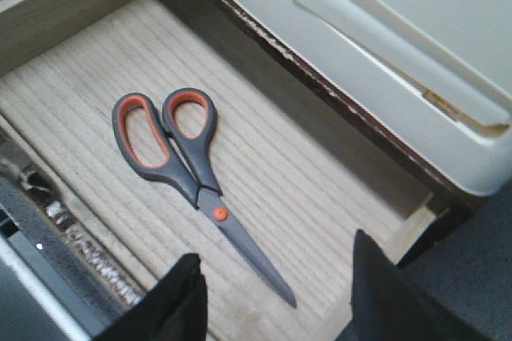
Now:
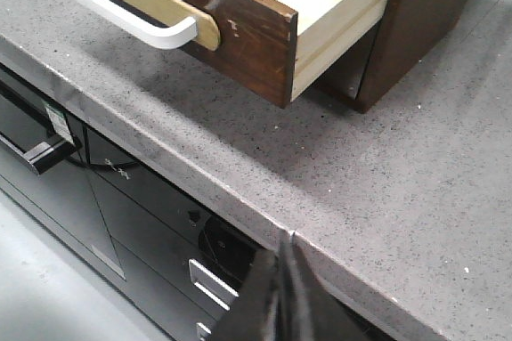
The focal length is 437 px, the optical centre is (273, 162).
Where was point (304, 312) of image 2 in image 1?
on the gripper
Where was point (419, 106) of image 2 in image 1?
hidden
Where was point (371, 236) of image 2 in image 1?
out of view
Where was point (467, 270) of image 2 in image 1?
out of view
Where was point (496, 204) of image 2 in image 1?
out of view
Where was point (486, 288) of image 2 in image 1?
out of view
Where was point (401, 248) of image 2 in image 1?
out of view
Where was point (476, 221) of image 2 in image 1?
out of view
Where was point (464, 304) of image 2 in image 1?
out of view
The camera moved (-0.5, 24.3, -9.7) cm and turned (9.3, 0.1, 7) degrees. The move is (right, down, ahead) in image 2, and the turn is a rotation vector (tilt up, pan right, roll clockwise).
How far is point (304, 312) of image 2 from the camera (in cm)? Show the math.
Match in image 1: it moves with the camera, so can't triangulate
Depth by eye ≈ 8.2 cm
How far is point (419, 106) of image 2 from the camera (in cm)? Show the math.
Match in image 1: hidden, so can't triangulate
Depth by eye ≈ 49.6 cm
